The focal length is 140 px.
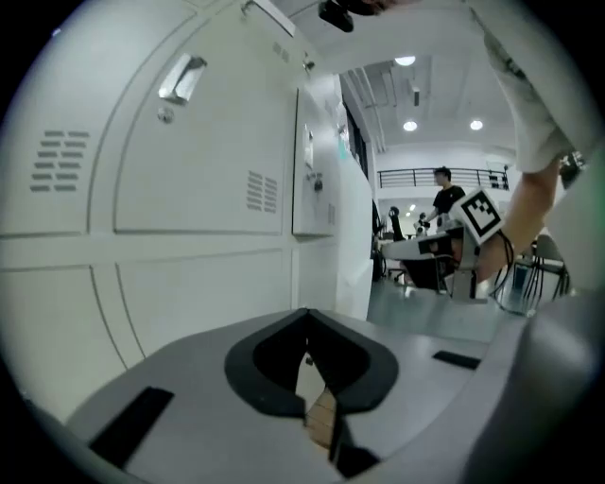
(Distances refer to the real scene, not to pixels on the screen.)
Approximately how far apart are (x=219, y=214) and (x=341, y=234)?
1.454ft

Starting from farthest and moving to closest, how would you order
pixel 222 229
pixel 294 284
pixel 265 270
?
pixel 294 284
pixel 265 270
pixel 222 229

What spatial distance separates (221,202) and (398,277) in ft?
8.330

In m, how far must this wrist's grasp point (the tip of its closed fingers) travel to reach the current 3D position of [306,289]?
0.263

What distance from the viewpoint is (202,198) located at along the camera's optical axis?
0.156 metres

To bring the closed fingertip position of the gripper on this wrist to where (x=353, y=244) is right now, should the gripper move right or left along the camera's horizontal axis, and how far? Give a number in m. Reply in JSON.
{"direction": "right", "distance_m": 0.218}

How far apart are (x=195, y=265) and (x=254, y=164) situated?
0.180 m

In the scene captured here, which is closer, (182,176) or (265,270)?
(182,176)

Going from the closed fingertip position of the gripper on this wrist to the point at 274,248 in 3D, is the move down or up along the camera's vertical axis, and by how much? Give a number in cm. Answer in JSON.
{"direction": "up", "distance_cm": 4.0}

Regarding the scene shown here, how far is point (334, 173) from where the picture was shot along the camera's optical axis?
1.534ft

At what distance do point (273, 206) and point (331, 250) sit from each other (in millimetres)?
279

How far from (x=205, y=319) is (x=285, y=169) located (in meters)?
0.299

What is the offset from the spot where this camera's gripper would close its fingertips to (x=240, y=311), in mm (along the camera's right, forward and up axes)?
(-112, 98, -62)

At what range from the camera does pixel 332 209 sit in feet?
1.504

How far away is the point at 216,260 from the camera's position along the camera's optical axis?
17.7 cm

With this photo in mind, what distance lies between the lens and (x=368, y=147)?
480.1 centimetres

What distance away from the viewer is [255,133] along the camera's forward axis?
0.687 ft

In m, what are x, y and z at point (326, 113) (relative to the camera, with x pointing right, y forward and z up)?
(0.084, 0.439, 0.490)

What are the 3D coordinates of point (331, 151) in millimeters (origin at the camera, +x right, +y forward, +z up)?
(95, 455, 318)

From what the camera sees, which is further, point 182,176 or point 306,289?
point 306,289

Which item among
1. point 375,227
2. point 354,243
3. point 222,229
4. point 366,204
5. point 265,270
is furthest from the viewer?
point 375,227

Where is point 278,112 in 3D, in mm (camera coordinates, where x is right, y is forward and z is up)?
(-57, 245, 278)

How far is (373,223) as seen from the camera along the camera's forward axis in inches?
97.76

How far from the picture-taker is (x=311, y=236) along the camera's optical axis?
0.373 meters

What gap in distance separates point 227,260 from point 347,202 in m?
0.514

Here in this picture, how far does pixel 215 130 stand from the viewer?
152mm
